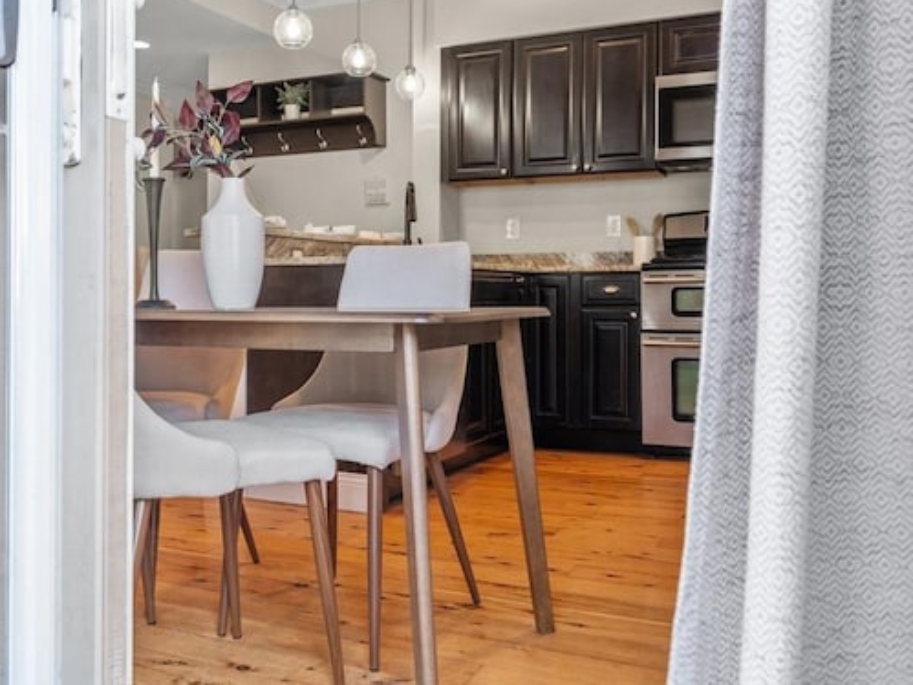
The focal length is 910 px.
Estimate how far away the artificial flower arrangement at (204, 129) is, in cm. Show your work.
Edge pixels: (144, 147), (251, 148)
Real size ~ 25.6 cm
Apparent size = sqrt((251 - 144)**2 + (148 - 147)**2) = 107 px
Distance = focal length * real size / apparent size = 910 * 25.6 / 107 = 217.7 cm
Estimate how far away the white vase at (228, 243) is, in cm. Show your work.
Edge pixels: (232, 176), (232, 310)
Real size ~ 32.3 cm
Apparent size = 310 - 176 = 134 px
Distance = focal length * real size / apparent size = 910 * 32.3 / 134 = 219.4 cm
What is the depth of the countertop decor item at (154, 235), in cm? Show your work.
Edge pixels: (155, 175), (155, 308)
Real size ~ 32.2 cm
Apparent size = 308 - 175 = 133 px
Distance = focal length * real size / apparent size = 910 * 32.2 / 133 = 220.3 cm
